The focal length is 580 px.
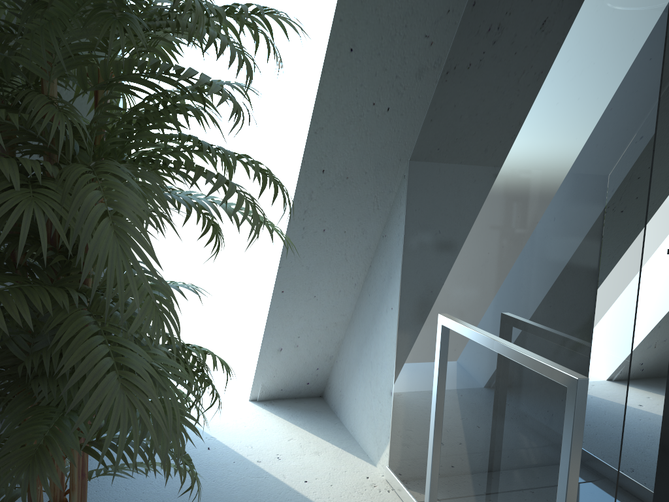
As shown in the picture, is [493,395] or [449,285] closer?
[493,395]

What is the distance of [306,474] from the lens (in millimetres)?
2505

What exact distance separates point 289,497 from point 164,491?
500 millimetres

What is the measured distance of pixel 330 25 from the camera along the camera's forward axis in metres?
1.92

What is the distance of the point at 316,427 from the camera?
3.01 metres

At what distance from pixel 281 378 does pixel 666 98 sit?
230 centimetres

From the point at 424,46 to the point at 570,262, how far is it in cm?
99

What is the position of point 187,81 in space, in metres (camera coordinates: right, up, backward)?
(-0.28, 0.32, -1.11)

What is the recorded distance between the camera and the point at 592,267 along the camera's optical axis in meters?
1.36

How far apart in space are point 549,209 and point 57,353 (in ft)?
3.91

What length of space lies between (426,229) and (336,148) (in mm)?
467

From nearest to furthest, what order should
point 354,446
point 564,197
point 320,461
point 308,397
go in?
point 564,197 < point 320,461 < point 354,446 < point 308,397

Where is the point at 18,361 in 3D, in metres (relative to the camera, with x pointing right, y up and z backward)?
(-0.65, -0.23, -1.19)

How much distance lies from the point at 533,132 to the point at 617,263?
47 cm

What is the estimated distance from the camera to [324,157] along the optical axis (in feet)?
7.43

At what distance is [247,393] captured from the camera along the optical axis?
3383 millimetres

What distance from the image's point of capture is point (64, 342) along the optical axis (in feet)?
3.03

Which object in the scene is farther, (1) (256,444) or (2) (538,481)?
(1) (256,444)

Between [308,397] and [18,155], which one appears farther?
[308,397]

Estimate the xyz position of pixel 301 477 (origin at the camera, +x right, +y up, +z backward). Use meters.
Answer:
(-0.14, -0.97, -2.48)

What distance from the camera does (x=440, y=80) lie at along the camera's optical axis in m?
2.10

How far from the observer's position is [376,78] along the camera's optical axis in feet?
6.80

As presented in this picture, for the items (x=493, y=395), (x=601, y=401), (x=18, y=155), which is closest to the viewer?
(x=601, y=401)
